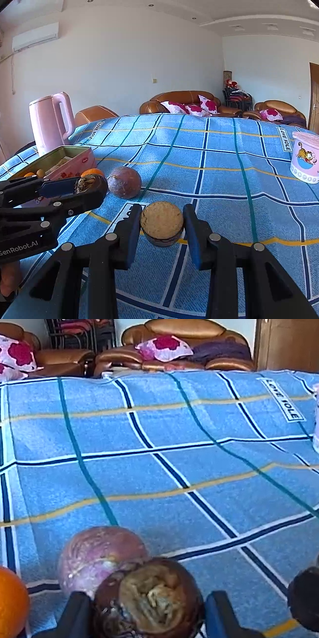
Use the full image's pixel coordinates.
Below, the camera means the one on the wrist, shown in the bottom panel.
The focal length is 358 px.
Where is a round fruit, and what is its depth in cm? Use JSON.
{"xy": [99, 558], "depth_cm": 16.8}
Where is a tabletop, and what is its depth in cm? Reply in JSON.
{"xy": [216, 474], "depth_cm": 33.3}
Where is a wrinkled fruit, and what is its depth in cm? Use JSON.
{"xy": [148, 616], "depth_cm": 10.8}
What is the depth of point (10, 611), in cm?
16.1
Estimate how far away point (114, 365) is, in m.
3.20
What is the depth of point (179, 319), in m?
3.52
